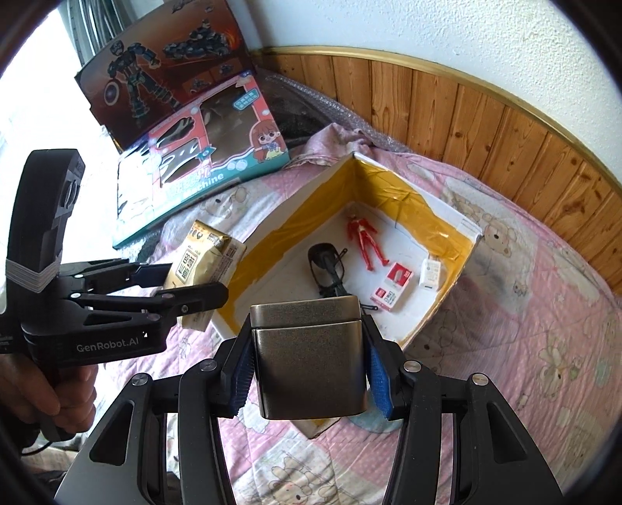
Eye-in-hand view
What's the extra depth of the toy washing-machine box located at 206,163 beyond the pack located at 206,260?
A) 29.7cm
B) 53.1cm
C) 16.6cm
A)
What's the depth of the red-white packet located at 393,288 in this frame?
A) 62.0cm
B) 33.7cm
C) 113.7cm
B)
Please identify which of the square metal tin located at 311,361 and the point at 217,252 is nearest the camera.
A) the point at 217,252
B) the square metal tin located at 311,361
B)
